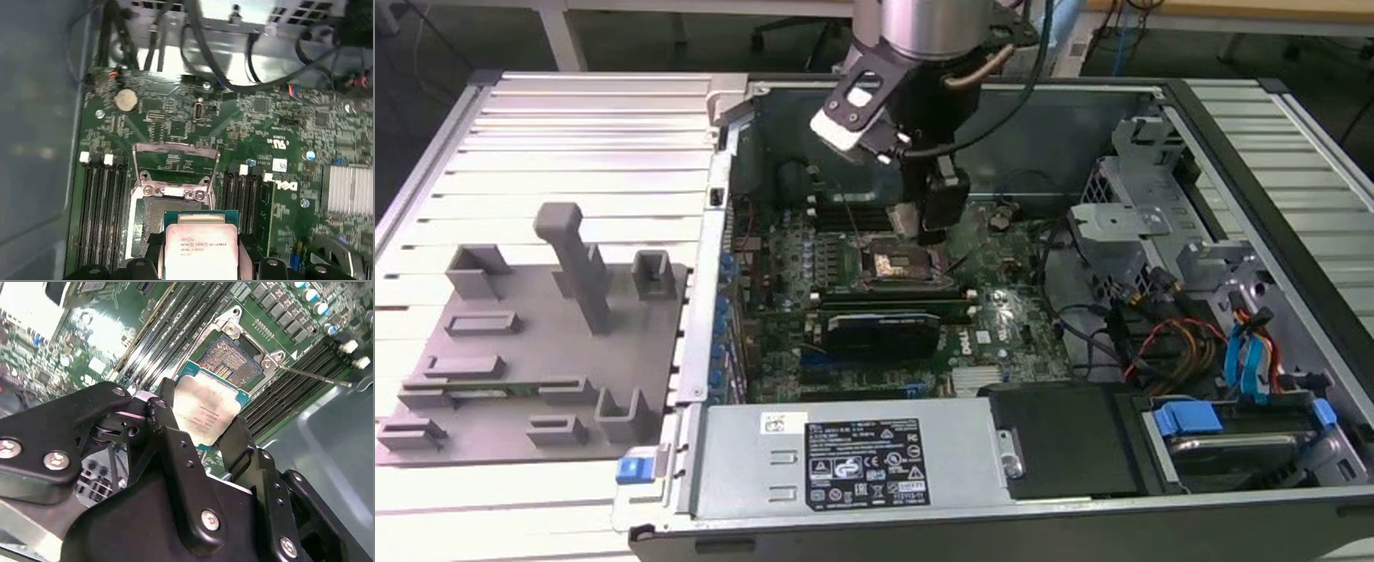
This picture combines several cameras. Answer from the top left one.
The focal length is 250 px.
which of the motherboard seen at (283, 136) and the cpu seen at (201, 253) does the camera see from farther away
the motherboard
Now determine: point (354, 90) or point (334, 30), which is farther from the camera?
point (354, 90)
Depth estimate for the open dark socket seen at (150, 215), please.
225 millimeters
Tell me if point (11, 44) is beyond 250 millimeters from the camera.
no
How much distance lies between the motherboard seen at (283, 136) and the open dark socket seen at (150, 215), point to point?
142 millimeters
